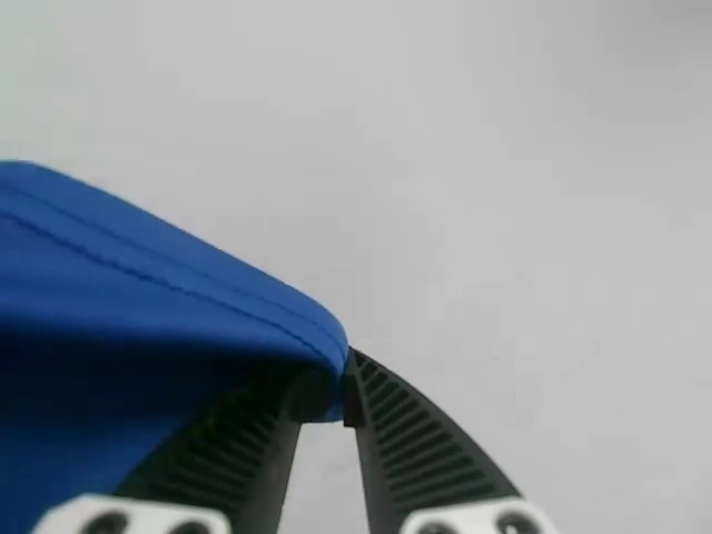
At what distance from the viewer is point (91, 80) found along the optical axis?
13.21 inches

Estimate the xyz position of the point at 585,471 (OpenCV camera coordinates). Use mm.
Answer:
(152, 142, 350)

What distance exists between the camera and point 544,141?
0.39 m

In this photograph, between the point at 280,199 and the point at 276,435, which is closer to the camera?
the point at 276,435

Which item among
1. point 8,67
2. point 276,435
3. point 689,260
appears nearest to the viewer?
point 276,435

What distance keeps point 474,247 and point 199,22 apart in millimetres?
248

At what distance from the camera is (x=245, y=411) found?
0.332 feet

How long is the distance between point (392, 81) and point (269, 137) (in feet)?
0.33

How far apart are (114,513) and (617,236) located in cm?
38.5

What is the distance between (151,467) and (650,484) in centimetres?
37.3

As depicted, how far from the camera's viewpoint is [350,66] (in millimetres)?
361

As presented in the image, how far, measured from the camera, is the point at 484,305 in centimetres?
36.7

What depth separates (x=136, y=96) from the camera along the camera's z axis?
0.34 meters

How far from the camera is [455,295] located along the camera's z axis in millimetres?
368

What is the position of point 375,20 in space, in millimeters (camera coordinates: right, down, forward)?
(7, -180, 366)

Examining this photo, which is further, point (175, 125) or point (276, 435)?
point (175, 125)

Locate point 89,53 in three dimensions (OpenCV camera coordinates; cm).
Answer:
(-18.4, -14.2, 33.4)

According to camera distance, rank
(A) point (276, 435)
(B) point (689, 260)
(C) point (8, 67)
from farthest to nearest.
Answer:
(B) point (689, 260) > (C) point (8, 67) > (A) point (276, 435)

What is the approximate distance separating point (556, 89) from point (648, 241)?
0.13 m

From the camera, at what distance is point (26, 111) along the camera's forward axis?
0.33 meters

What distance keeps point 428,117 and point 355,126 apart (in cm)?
5.7

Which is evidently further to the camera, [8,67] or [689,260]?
[689,260]

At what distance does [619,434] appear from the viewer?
0.35 m
